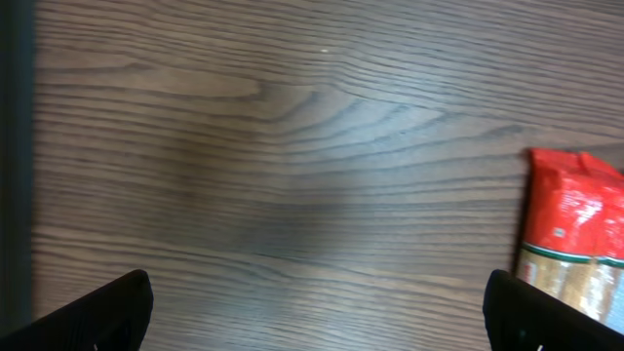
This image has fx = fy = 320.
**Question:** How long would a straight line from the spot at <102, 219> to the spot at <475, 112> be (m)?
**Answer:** 0.275 m

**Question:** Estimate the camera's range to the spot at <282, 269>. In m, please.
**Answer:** 0.234 m

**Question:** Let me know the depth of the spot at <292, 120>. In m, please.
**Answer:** 0.219 m

